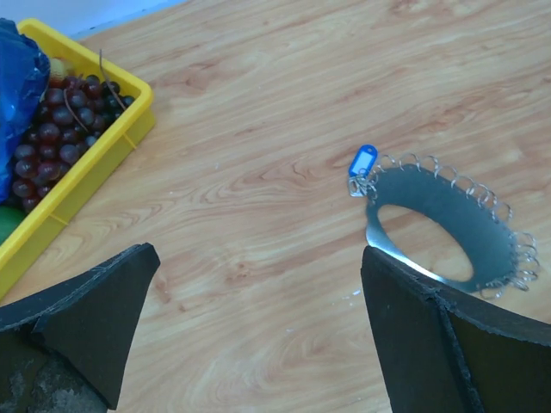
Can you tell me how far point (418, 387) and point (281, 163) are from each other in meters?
0.366

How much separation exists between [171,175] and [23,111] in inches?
6.60

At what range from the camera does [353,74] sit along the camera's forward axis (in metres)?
0.489

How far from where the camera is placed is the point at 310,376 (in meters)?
0.362

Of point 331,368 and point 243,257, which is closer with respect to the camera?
point 331,368

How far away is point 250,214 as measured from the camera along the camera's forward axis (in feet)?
1.405

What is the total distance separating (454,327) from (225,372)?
331mm

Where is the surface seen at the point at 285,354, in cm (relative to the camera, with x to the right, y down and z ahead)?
(0.9, 14.8, 37.1)

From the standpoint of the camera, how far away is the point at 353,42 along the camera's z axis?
0.508 metres

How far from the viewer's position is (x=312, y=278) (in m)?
0.397

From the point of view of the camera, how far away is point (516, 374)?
0.208ft

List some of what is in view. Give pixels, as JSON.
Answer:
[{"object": "keyring", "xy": [479, 229]}]

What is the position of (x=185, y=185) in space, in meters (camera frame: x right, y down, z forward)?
(-0.110, -0.026, 0.448)

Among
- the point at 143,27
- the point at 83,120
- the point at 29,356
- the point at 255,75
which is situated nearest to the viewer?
the point at 29,356

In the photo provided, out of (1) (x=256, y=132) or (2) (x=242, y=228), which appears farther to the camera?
(1) (x=256, y=132)

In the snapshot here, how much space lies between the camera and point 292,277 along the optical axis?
1.307 feet

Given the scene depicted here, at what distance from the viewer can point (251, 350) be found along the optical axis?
1.229 ft

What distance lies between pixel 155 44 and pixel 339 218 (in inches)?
14.62
